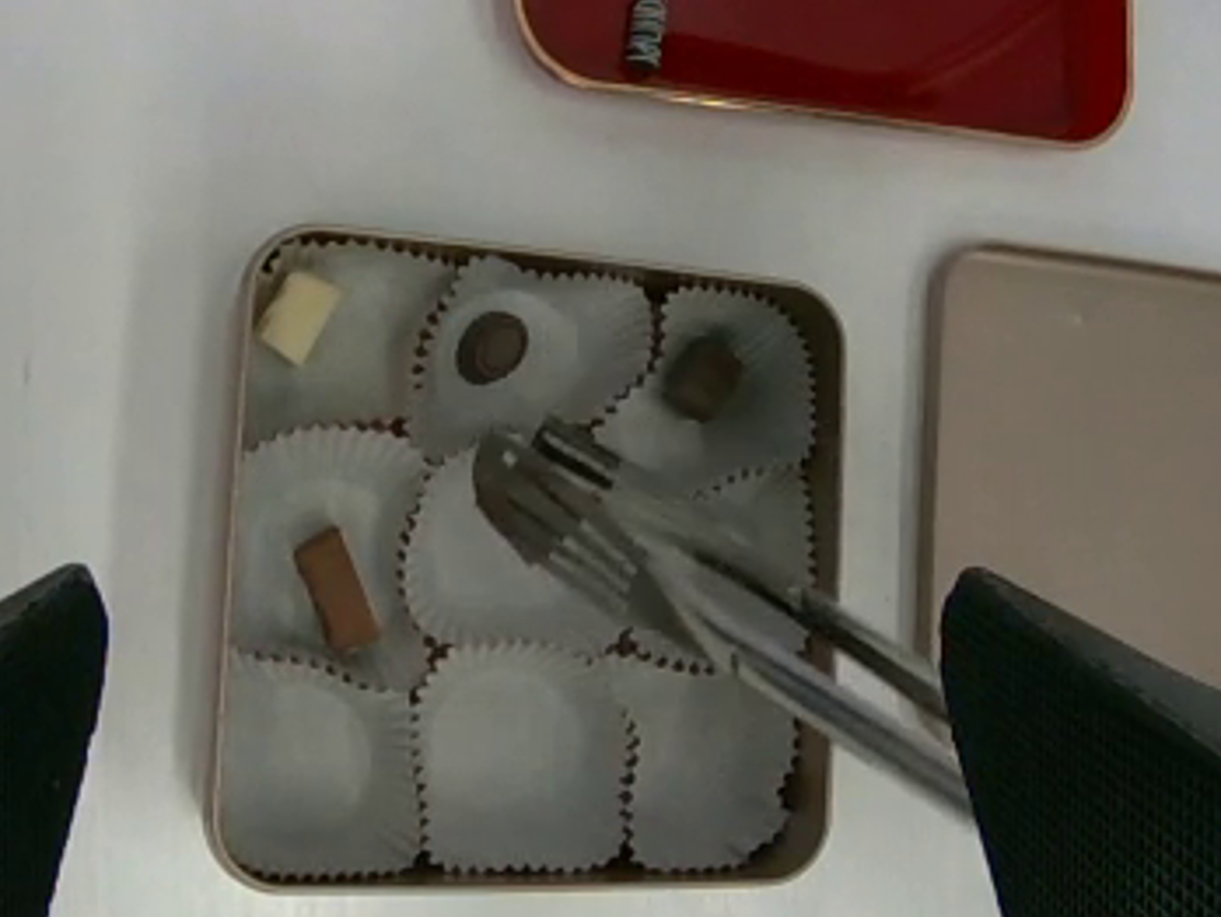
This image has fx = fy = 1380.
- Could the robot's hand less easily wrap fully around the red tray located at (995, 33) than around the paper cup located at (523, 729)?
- Yes.
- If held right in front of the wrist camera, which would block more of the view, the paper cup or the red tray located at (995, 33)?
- The red tray.
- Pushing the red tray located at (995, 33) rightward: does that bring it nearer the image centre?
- No.
